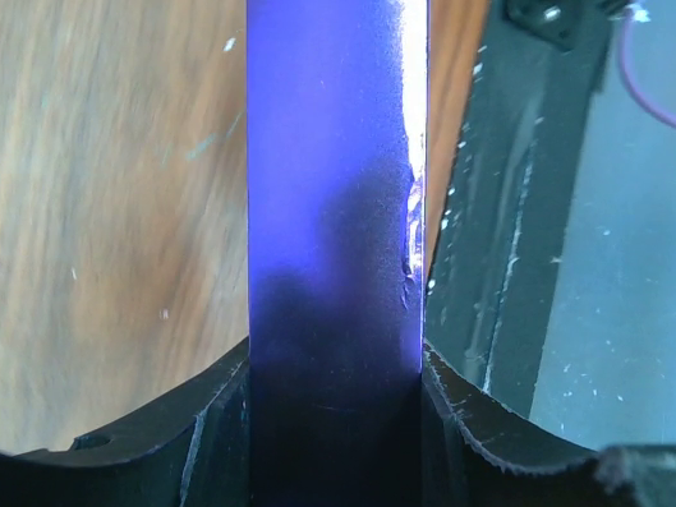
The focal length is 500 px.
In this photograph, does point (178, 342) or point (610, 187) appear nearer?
point (178, 342)

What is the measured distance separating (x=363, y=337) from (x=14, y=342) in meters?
0.204

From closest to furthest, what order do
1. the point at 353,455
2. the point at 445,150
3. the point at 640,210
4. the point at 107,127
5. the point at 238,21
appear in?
1. the point at 353,455
2. the point at 107,127
3. the point at 238,21
4. the point at 445,150
5. the point at 640,210

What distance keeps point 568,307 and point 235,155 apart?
0.894 ft

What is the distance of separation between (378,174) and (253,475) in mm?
72

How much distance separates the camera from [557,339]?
0.373 metres

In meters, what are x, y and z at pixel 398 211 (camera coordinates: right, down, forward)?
(0.013, -0.009, 0.109)

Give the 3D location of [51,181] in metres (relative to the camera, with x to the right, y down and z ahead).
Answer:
(-0.137, -0.034, 0.245)

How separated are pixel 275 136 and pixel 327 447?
0.069m

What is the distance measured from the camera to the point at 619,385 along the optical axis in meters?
0.401

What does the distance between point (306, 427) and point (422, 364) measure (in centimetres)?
2.9

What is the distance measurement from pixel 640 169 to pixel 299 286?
1.356 feet

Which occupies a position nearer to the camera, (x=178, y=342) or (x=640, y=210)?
(x=178, y=342)

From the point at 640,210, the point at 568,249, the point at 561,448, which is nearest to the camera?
the point at 561,448

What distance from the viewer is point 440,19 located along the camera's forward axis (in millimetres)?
337

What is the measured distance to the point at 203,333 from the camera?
0.273 m

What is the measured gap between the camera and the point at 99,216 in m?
0.253

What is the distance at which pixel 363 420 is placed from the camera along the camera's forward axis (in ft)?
0.358

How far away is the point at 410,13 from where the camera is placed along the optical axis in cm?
10.8

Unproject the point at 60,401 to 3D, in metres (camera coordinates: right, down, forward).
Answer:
(-0.134, 0.072, 0.246)

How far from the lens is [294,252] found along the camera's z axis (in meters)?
0.110

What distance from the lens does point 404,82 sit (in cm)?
10.9

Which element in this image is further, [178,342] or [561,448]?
[178,342]
